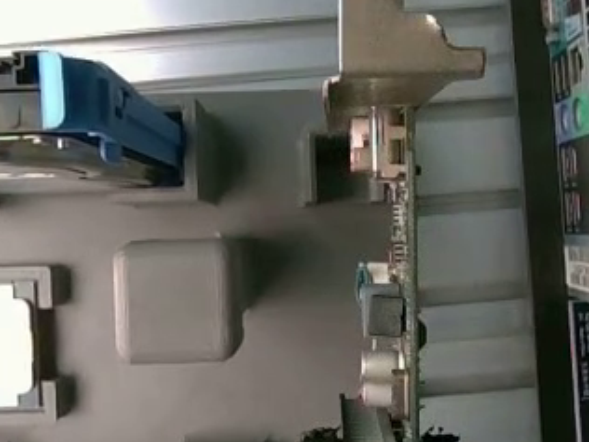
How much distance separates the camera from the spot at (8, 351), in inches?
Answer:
11.9
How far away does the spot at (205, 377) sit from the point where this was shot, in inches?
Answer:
12.4
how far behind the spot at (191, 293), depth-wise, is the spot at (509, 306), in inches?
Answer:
5.5
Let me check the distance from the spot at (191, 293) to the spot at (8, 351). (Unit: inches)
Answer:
6.4
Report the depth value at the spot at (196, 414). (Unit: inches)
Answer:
12.4
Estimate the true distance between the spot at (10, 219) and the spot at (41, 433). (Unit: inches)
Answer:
3.6
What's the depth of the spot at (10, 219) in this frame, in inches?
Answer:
12.6
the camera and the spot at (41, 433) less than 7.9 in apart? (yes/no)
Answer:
no
